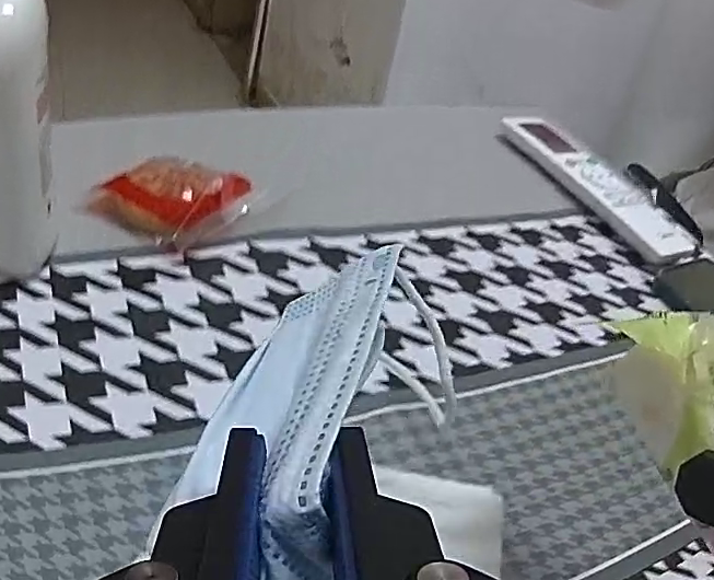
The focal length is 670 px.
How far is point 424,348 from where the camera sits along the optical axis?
1.093ft

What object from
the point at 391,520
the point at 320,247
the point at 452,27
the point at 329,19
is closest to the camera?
the point at 391,520

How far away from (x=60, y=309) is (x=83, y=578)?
5.58 inches

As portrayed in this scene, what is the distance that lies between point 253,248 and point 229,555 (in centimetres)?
29.4

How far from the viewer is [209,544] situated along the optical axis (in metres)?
0.08

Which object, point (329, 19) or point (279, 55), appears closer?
point (329, 19)

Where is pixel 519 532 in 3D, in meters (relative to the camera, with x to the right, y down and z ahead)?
(0.068, 0.099, 0.259)

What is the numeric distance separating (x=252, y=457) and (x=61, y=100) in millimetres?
2255

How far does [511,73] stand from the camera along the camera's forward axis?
59.06 inches

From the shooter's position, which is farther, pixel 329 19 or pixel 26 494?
pixel 329 19

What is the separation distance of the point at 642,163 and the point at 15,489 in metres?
2.02

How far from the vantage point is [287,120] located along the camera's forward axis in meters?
0.49

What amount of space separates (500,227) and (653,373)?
0.890 feet

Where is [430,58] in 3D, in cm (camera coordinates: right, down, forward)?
(16.5, -49.7, 139.2)

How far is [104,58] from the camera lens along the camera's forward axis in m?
2.34

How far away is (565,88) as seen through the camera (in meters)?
1.60

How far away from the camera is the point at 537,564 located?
24.8 centimetres

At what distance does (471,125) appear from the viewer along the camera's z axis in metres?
0.56

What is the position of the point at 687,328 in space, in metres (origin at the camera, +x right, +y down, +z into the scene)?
(0.093, 0.011, 0.173)

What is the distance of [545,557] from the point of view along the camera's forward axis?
251mm

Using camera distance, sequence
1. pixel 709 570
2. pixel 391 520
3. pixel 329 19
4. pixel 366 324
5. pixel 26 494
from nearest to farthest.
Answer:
pixel 391 520 → pixel 366 324 → pixel 26 494 → pixel 709 570 → pixel 329 19

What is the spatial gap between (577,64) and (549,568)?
1551mm

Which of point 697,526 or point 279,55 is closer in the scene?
point 697,526
